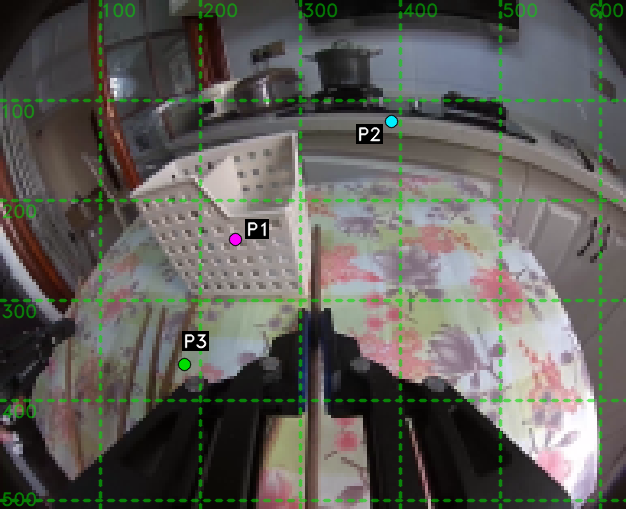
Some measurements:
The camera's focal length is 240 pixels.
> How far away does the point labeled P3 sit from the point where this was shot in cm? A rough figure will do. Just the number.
20
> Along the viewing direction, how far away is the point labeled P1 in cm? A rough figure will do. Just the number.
20
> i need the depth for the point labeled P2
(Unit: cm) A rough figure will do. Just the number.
48
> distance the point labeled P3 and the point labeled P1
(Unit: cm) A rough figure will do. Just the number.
14
